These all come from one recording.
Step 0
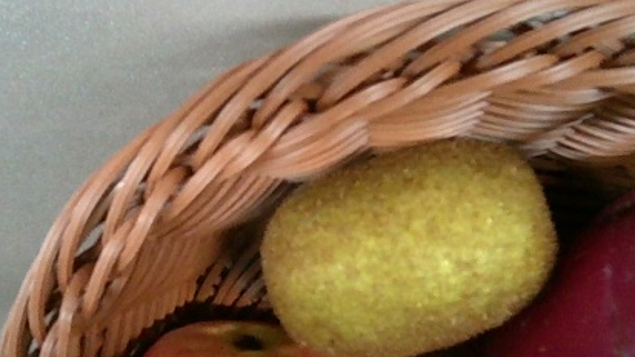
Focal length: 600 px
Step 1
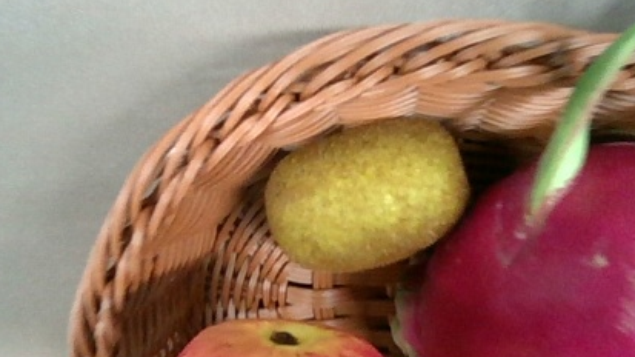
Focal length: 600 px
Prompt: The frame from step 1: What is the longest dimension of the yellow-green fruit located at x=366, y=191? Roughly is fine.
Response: 6 cm.

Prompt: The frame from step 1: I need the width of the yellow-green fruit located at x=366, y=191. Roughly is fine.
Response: 4 cm.

